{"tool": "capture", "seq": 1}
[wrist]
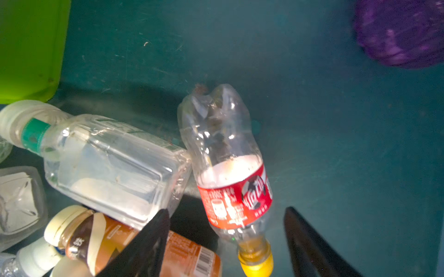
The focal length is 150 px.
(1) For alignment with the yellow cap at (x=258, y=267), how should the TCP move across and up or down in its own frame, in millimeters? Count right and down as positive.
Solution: [+29, +58]
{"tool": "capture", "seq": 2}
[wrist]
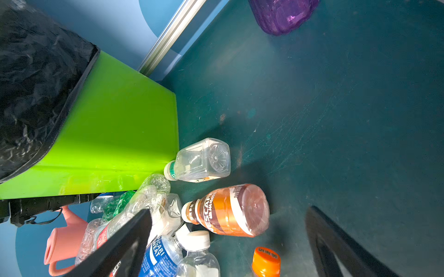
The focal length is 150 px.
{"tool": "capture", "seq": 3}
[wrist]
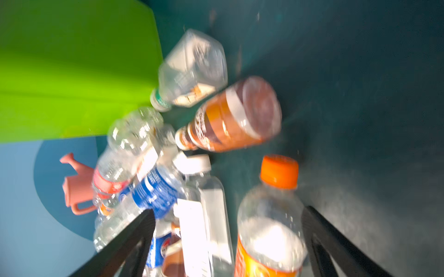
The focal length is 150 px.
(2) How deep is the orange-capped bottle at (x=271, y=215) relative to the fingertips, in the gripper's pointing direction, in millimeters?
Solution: 14
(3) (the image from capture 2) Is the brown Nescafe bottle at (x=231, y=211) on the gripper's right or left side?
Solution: right
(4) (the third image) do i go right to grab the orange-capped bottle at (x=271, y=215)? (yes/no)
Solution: Yes
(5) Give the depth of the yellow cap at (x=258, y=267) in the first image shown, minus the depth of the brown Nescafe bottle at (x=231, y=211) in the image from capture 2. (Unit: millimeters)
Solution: -65
